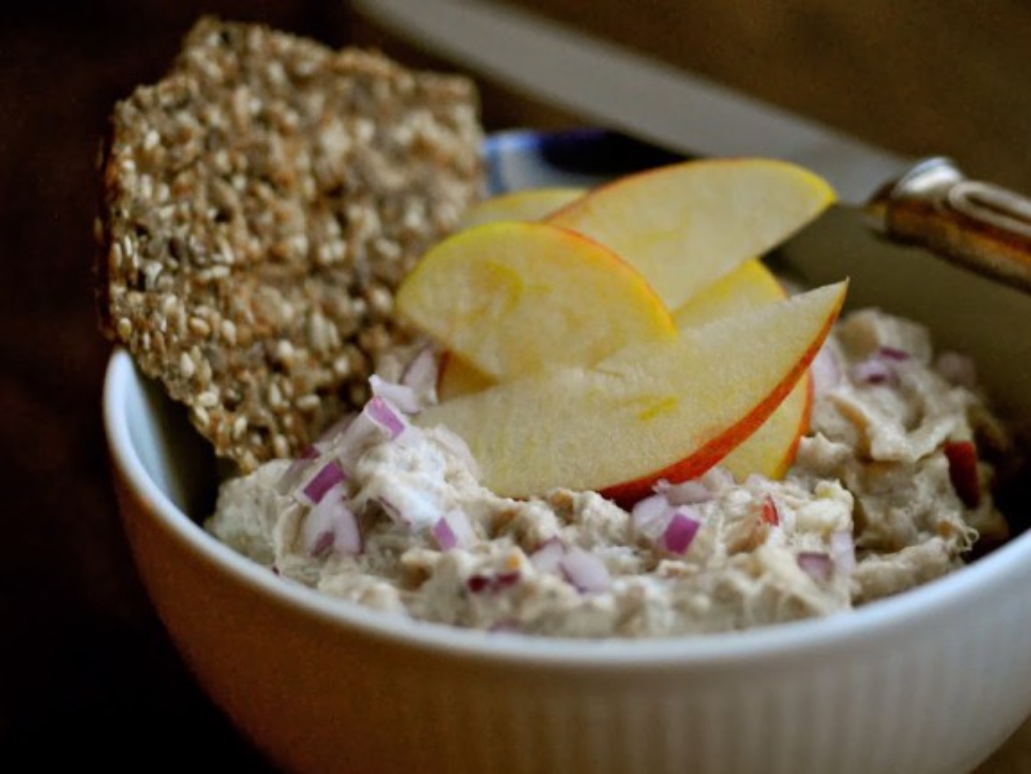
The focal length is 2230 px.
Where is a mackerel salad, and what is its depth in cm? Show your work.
Pixel: (650, 547)
Opposite edges: (213, 533), (1001, 468)
Size in pixels = sqrt((1001 - 213)**2 + (533 - 468)**2) = 791 px
Real size ~ 11.0 cm
Distance from the camera = focal length * real size / size in pixels = 2230 * 11.0 / 791 = 31.0 cm
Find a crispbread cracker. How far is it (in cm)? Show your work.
Pixel: (276, 223)
Opposite edges: (190, 416), (351, 51)
Size in pixels = sqrt((351 - 190)**2 + (416 - 51)**2) = 399 px
Real size ~ 6.6 cm
Distance from the camera = focal length * real size / size in pixels = 2230 * 6.6 / 399 = 36.9 cm
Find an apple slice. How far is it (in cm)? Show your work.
Pixel: (641, 404)
Opposite edges: (477, 457), (827, 332)
Size in pixels = sqrt((827 - 477)**2 + (457 - 332)**2) = 372 px
Real size ~ 5.4 cm
Distance from the camera = focal length * real size / size in pixels = 2230 * 5.4 / 372 = 32.4 cm
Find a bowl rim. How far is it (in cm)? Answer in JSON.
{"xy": [675, 645], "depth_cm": 27.0}
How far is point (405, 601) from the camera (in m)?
0.293
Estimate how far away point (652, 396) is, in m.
0.325
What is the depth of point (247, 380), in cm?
35.1
